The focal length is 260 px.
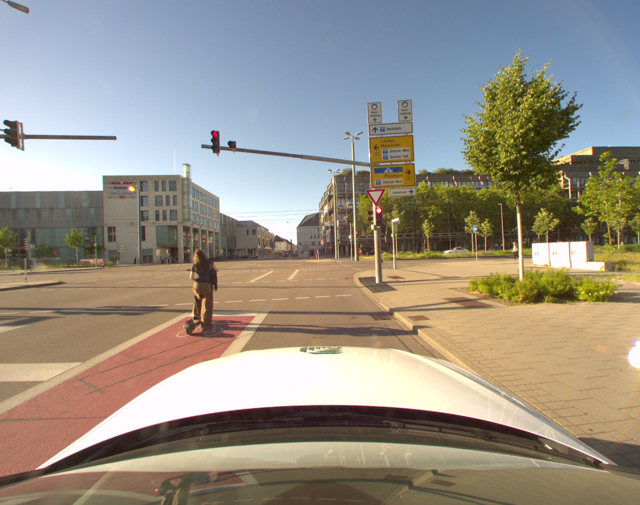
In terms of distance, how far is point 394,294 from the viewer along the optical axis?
27.6ft

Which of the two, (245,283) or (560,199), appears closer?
(245,283)

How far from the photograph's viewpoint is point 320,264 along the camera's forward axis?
25.6 m

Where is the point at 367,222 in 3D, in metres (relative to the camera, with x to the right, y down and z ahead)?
(11.15, -6.84, 60.56)

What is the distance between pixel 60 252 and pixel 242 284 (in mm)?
73731

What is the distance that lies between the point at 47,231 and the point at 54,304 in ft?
246

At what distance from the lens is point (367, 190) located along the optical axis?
11.3 meters

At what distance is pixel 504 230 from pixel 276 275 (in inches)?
2686

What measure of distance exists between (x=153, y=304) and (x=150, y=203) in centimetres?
6512

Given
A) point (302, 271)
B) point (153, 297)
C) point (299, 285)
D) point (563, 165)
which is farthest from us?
point (302, 271)

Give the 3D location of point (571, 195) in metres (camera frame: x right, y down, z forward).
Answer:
(66.74, -15.00, 68.52)

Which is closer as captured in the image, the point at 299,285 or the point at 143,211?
the point at 299,285

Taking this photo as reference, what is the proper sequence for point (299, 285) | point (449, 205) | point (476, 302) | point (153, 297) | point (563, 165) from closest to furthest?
1. point (476, 302)
2. point (563, 165)
3. point (153, 297)
4. point (299, 285)
5. point (449, 205)

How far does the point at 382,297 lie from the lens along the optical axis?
805cm

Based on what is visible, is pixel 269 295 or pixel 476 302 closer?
pixel 476 302

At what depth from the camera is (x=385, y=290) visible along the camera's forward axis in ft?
30.1

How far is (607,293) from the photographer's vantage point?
6593mm

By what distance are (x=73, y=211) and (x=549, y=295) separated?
83.0 meters

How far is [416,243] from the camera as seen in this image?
7190cm

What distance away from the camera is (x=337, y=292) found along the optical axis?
9120 mm

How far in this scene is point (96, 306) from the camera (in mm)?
7435

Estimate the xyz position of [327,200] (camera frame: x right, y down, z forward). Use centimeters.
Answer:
(201, -1396, 6956)

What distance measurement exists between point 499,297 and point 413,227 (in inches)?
2530
